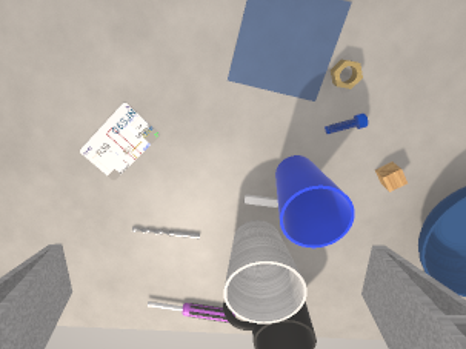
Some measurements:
[INFO] the cup @ (311, 208) left/right of gripper: right
[INFO] distance camera to the nut @ (352, 79): 0.32 m
[INFO] Vertical direction from the gripper axis to the tile @ (286, 39) in wrist view: up
[INFO] the cup @ (262, 283) from fingertips, gripper axes: right 0.06 m, then down 0.22 m, then forward 0.23 m
[INFO] point (319, 59) in-plane TCP correction: right 0.10 m, then up 0.04 m
